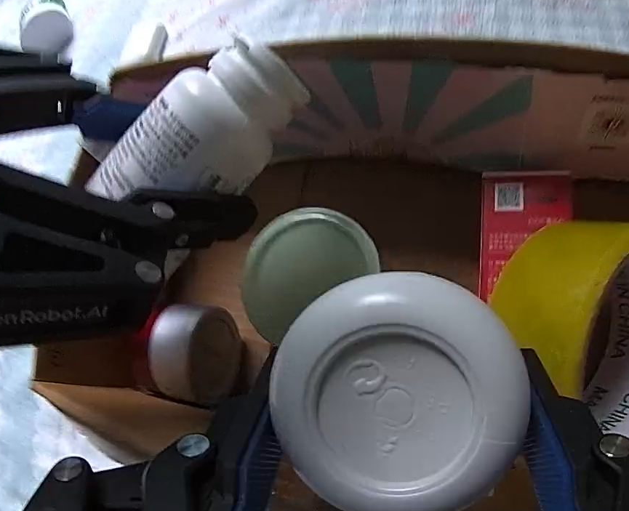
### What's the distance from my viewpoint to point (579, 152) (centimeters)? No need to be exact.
~17 centimeters

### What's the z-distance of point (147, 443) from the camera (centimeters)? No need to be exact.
~15 centimeters

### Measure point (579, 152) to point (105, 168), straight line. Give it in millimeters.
~202 millimeters

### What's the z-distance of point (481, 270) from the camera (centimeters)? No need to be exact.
~18 centimeters

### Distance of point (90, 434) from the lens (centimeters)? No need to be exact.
~16 centimeters

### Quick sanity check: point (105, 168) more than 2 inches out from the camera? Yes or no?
yes

